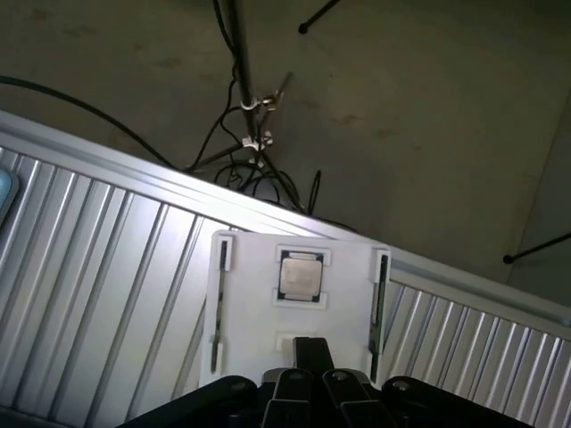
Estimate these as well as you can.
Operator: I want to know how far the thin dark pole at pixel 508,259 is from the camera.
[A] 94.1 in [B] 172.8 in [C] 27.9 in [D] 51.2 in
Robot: [D]
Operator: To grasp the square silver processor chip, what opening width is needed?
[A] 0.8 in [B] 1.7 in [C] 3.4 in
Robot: [B]
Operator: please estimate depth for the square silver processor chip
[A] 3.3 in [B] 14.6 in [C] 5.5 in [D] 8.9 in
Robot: [B]
